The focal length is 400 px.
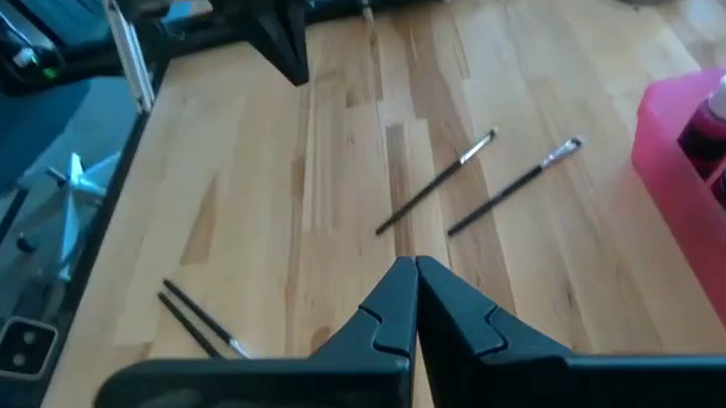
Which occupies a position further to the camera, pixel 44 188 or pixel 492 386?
pixel 44 188

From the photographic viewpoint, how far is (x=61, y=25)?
7.438ft

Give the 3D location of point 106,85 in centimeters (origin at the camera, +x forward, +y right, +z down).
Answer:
(218.1, -137.6, -63.8)

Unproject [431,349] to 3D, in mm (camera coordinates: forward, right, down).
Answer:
(83, 15, 31)

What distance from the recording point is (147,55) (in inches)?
22.83

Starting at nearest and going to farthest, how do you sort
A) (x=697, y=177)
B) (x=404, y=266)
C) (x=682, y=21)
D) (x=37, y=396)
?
(x=404, y=266) < (x=697, y=177) < (x=37, y=396) < (x=682, y=21)

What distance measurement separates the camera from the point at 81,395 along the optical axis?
0.345m

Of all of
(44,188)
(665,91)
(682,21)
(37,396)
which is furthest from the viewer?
(44,188)

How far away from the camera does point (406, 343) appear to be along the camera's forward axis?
6.0 cm

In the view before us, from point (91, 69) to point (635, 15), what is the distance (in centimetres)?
75.5

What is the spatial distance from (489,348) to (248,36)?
292mm

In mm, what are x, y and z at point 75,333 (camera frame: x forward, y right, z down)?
(380, -267, 121)

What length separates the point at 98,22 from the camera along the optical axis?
2.496m

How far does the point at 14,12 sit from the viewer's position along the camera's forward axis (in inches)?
83.65

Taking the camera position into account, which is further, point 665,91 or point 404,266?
point 665,91

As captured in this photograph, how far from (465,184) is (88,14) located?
2932mm

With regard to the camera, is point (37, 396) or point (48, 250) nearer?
point (37, 396)

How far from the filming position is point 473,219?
1.107 ft

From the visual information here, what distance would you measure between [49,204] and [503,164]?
205.2cm

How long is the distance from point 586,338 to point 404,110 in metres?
0.276

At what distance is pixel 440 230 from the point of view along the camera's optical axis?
1.117 feet

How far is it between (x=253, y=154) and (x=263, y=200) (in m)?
0.068

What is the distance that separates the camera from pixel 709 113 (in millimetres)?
249
